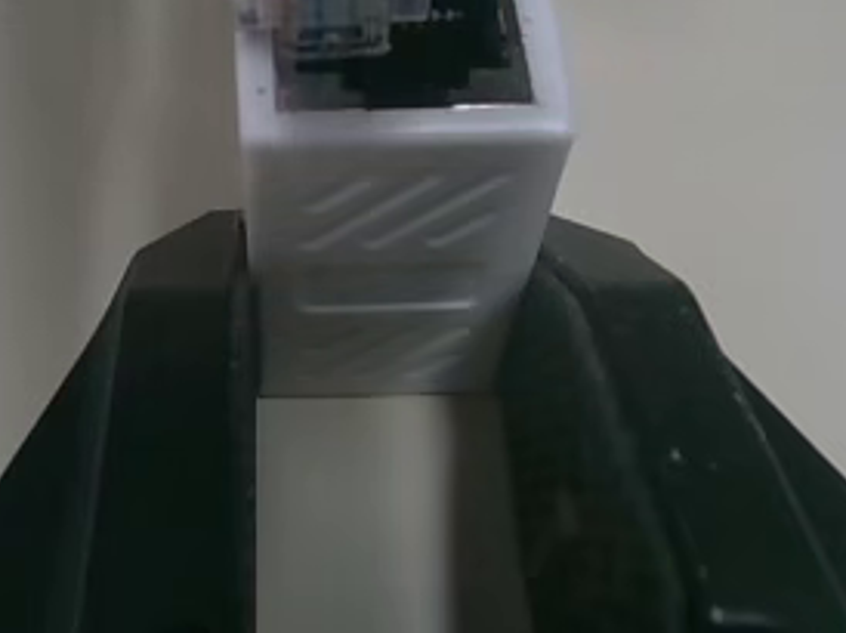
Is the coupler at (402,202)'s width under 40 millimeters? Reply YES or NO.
YES

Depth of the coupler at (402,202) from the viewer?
roughly 76 millimeters

